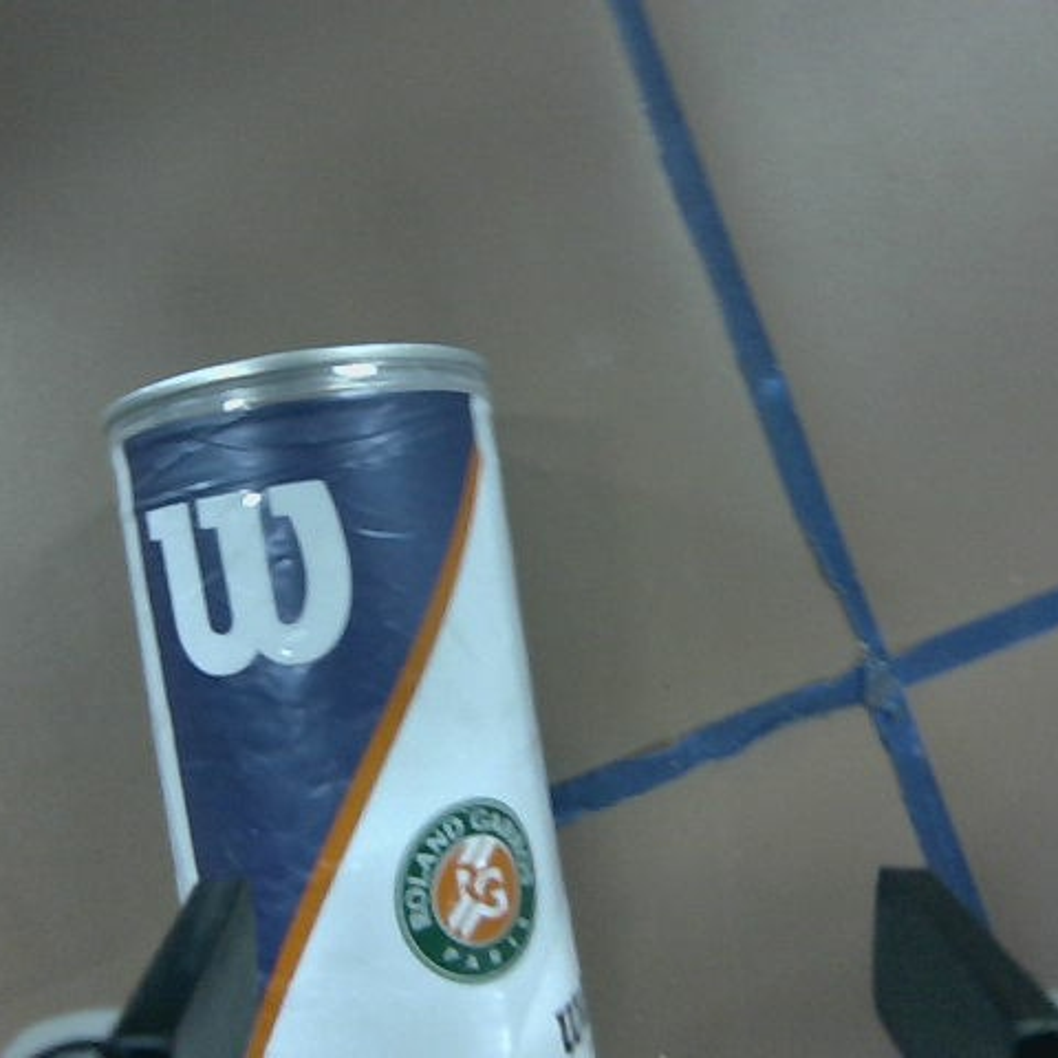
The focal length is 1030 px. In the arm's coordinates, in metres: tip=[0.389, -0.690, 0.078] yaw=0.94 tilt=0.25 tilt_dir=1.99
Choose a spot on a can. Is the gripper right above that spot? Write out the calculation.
Can: at (331, 728)
Where the gripper would land: (531, 866)
Offset right in the picture ~ -0.034 m
Offset up in the picture ~ 0.027 m
Picture right, in the arm's axes = (cos(yaw), sin(yaw)) = (cos(0.94), sin(0.94)) = (0.590, 0.808)
Picture up, in the arm's axes = (-sin(yaw), cos(yaw)) = (-0.808, 0.590)
Move = offset right * picture right + offset up * picture up = -0.034 * (0.590, 0.808) + 0.027 * (-0.808, 0.590) = (-0.042, -0.012) m
Target = tip + move = (0.389, -0.690) + (-0.042, -0.012) = (0.347, -0.702) m
Distance to move = sqrt((-0.042)**2 + (-0.012)**2) = 0.044 m
Lined up (within 0.02 m)? 0.044 >= 0.02, so no
